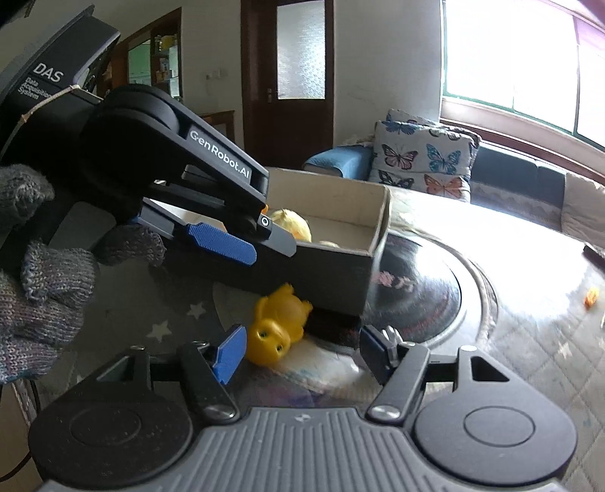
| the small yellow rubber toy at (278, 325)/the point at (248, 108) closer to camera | The small yellow rubber toy at (278, 325). |
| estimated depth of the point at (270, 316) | 22.5 cm. |
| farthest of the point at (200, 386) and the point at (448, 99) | The point at (448, 99). |
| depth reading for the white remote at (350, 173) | White remote not found. |
